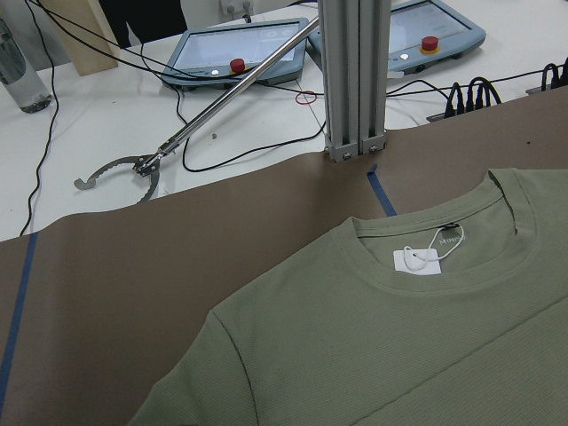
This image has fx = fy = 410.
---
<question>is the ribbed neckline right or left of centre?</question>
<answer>right</answer>
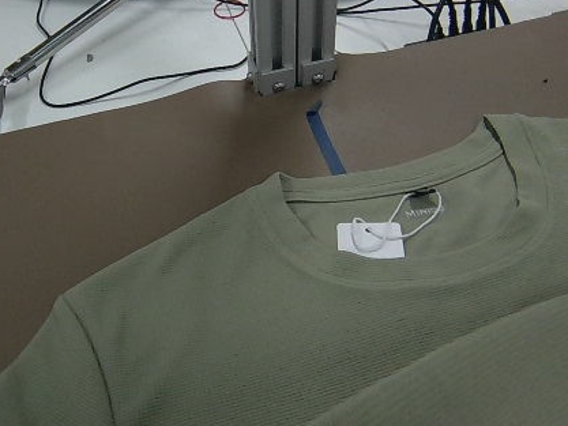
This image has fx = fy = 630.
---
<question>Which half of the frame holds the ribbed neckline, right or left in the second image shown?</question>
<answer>right</answer>
